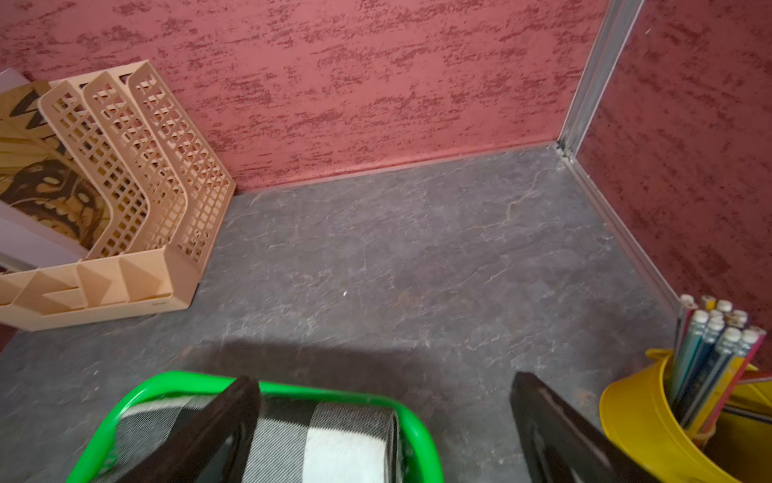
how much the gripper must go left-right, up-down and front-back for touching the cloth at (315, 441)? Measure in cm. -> 5.6 cm to the left, 15.2 cm down and 6.7 cm forward, gripper frame.
